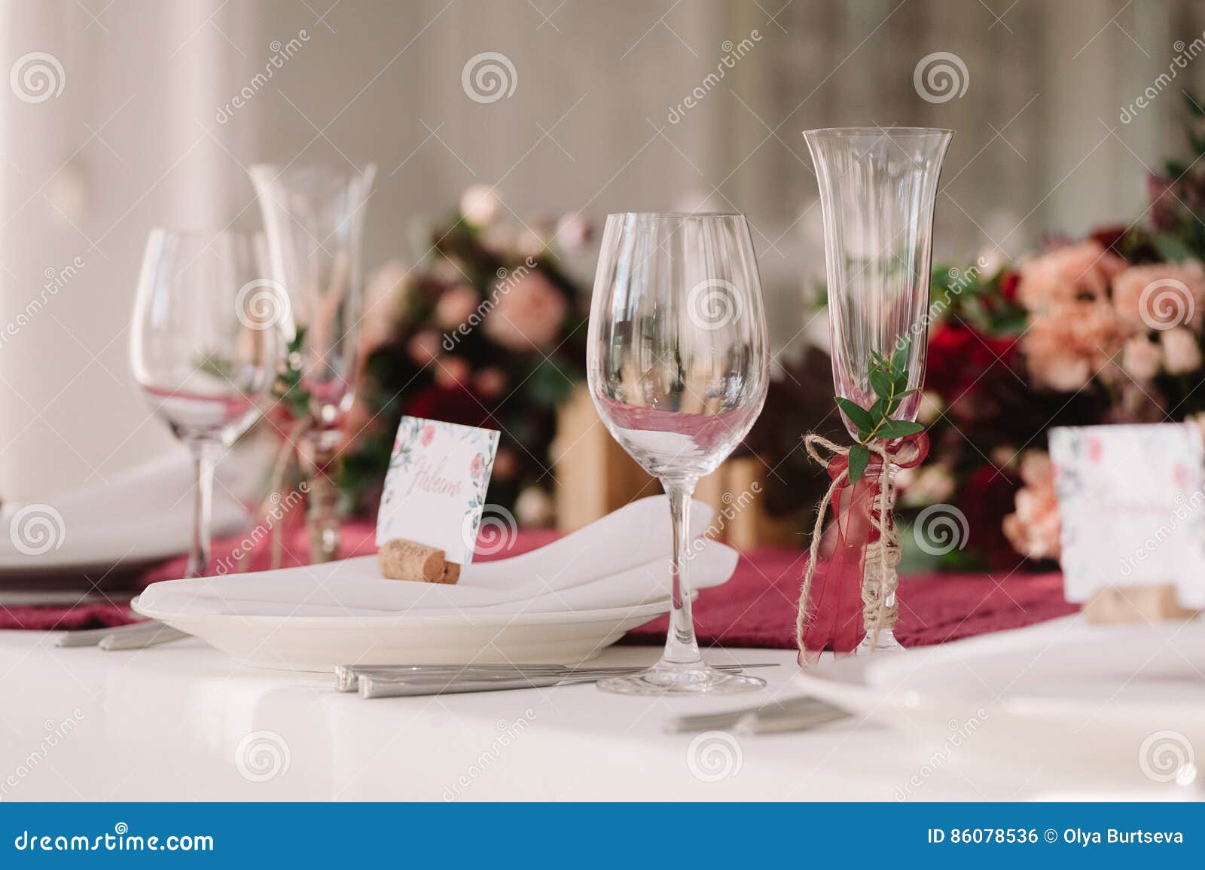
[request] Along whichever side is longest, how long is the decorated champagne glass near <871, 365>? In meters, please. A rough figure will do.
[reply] About 0.24 m.
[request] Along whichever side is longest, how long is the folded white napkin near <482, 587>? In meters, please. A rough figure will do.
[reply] About 0.30 m.
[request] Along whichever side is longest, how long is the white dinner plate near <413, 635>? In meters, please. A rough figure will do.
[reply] About 0.25 m.
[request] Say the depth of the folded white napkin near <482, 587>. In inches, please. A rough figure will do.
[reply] About 43 in.
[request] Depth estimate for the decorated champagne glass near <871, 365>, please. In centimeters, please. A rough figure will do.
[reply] About 97 cm.
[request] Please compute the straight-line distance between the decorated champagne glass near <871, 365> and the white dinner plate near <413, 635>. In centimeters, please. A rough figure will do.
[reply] About 25 cm.
